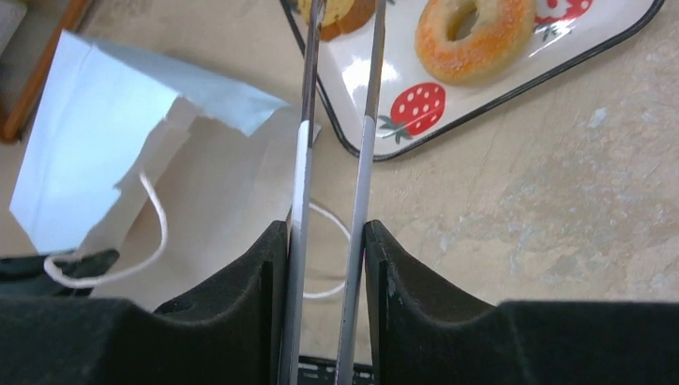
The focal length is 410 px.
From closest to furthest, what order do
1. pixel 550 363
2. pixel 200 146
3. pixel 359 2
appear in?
pixel 550 363
pixel 359 2
pixel 200 146

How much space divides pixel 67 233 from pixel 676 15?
537 millimetres

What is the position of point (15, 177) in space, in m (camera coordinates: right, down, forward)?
(-0.526, -0.024, 0.638)

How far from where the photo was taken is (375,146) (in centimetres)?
36.7

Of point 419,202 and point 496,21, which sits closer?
point 496,21

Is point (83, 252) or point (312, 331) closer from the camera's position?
point (83, 252)

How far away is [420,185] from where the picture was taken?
357 mm

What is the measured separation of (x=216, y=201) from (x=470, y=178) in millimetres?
275

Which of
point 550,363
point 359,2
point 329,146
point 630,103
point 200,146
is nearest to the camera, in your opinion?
point 550,363

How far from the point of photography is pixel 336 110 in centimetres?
38.5

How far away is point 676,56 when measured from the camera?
27.9 centimetres

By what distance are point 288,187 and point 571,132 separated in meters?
0.255

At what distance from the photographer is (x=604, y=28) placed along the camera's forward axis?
0.292 metres

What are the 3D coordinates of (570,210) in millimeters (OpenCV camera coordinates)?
(174, 14, 308)

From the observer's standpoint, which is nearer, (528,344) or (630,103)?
(528,344)

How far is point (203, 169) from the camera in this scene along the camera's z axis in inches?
18.23

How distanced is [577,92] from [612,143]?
45mm

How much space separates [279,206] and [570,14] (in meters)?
0.302

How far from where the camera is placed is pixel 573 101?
30.6 centimetres

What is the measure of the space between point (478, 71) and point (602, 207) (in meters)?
0.135

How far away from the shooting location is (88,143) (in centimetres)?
38.6

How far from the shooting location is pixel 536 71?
0.312 m

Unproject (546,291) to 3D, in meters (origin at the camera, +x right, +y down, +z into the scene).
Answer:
(0.159, 0.076, 0.315)
